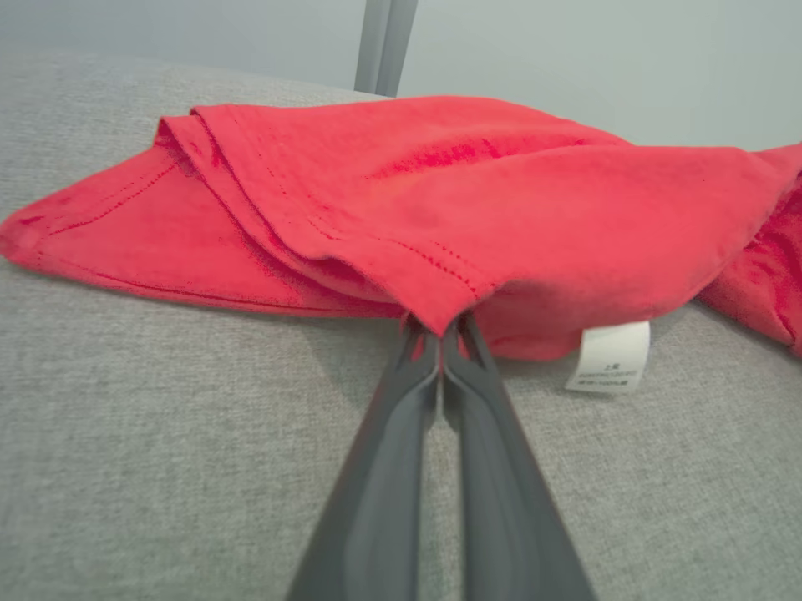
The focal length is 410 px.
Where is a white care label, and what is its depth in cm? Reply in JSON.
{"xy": [611, 358], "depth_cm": 13.9}
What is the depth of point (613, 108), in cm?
74.2
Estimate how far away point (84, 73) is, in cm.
20.7
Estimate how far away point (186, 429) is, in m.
0.10
